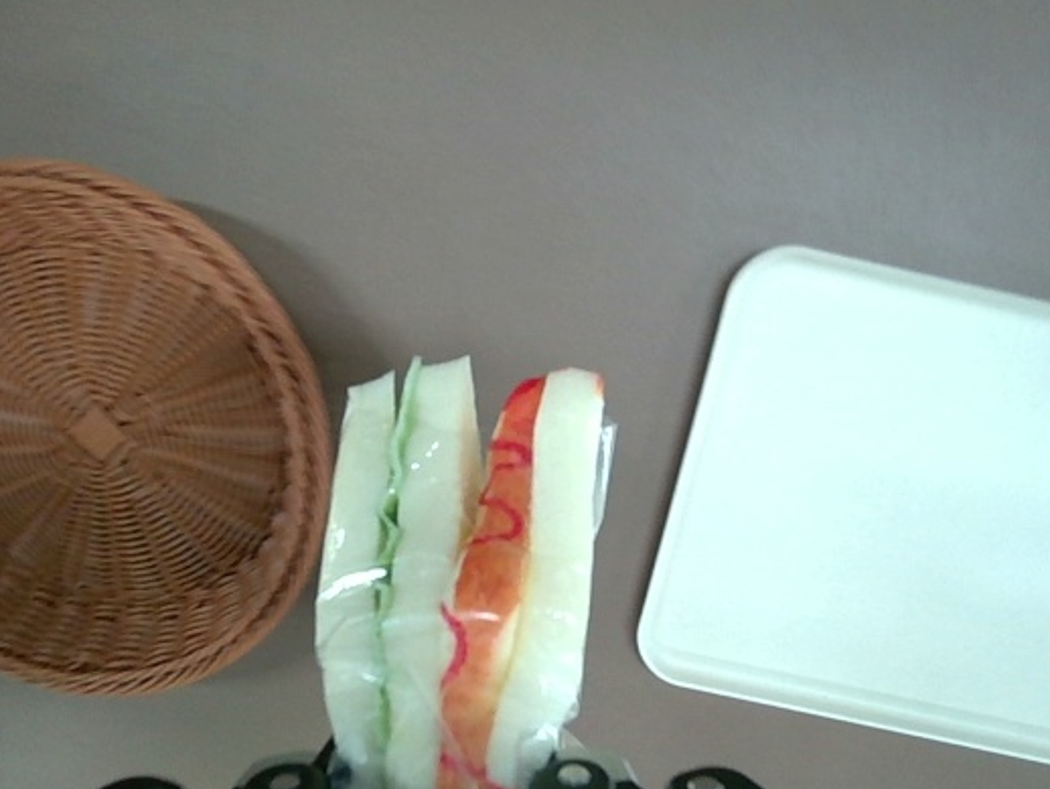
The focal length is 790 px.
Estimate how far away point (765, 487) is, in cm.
45.3
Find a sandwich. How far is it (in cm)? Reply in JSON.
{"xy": [461, 564], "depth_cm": 12.3}
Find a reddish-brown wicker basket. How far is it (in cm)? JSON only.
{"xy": [88, 426], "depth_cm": 45.9}
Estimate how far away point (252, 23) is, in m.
0.41
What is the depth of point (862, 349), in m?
0.43
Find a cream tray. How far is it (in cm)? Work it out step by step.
Location: (947, 508)
Endpoints: (908, 733), (1001, 292)
Apparent size = √((1001 − 908)² + (733 − 292)²) = 451 px
True size ≈ 26.8 cm
Distance = focal length × true size ÷ apparent size = 790 × 26.8 ÷ 451 = 46.9 cm
